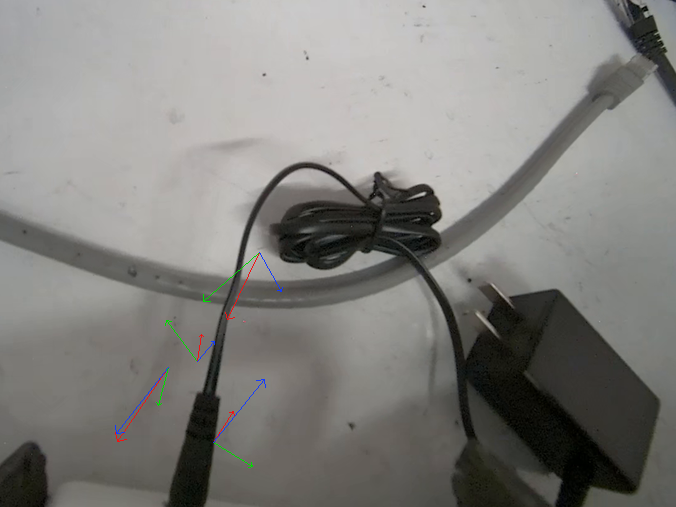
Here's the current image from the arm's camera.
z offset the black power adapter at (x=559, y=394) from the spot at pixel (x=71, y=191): 3.8 cm
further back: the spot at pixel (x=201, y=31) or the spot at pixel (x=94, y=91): The spot at pixel (x=201, y=31)
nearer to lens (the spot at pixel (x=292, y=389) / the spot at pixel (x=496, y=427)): The spot at pixel (x=292, y=389)
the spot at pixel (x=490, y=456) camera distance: 9.7 cm
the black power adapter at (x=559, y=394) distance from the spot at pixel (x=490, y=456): 5.6 cm
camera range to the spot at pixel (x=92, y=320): 10.1 cm
